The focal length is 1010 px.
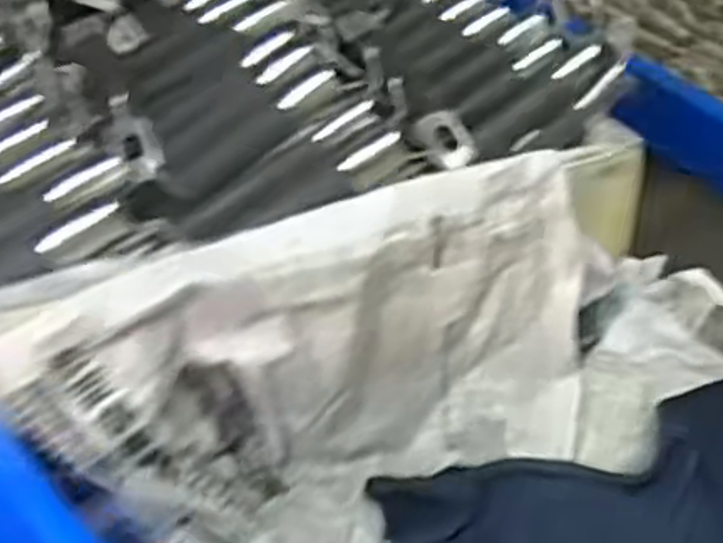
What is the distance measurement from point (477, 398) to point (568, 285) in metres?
0.089

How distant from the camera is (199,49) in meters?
0.727

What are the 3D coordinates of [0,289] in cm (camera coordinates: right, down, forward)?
(-17.2, 0.9, 51.5)

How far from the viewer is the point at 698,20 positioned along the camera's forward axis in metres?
1.037

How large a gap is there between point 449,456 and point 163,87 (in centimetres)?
32.0

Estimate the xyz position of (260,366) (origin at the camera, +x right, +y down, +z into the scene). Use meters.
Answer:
(-0.052, 0.051, 0.545)

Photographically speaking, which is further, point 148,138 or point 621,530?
point 148,138

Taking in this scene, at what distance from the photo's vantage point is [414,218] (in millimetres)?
537

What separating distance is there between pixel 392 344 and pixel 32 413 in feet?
0.617

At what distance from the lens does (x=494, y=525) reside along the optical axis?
572mm

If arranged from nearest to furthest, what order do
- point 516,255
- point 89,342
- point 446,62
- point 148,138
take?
point 89,342
point 516,255
point 148,138
point 446,62

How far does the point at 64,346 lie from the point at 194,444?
97 mm

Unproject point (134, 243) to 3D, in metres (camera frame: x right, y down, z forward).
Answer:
(-0.120, -0.014, 0.563)

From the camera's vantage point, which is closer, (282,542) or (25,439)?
(25,439)

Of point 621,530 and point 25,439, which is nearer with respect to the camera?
point 25,439

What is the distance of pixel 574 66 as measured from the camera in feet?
2.257

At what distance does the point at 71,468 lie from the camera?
51.1 cm

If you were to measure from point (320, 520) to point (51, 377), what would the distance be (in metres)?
0.183

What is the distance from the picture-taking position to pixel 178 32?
0.769 meters

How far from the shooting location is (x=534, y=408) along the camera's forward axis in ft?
1.988

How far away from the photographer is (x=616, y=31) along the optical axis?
65.6 centimetres

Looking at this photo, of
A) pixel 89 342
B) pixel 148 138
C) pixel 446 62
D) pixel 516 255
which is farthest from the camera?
pixel 446 62
